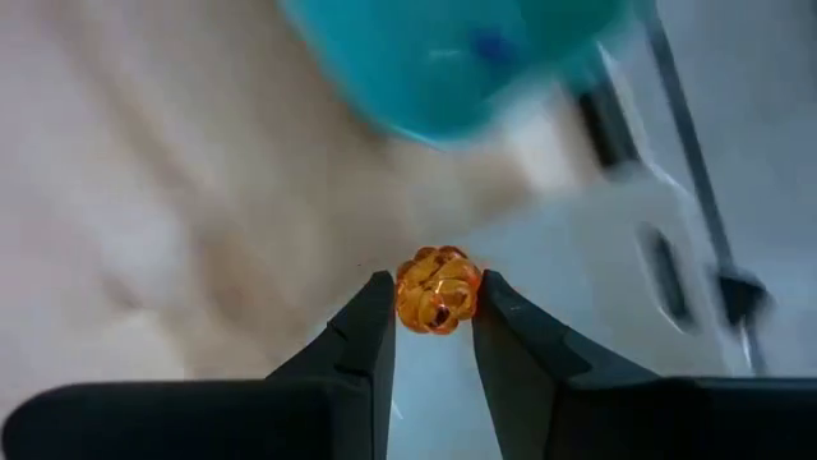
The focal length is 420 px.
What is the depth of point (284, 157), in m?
0.21
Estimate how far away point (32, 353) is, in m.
0.19
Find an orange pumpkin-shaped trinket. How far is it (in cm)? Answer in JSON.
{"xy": [435, 291], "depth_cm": 9.8}
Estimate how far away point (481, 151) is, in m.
0.25
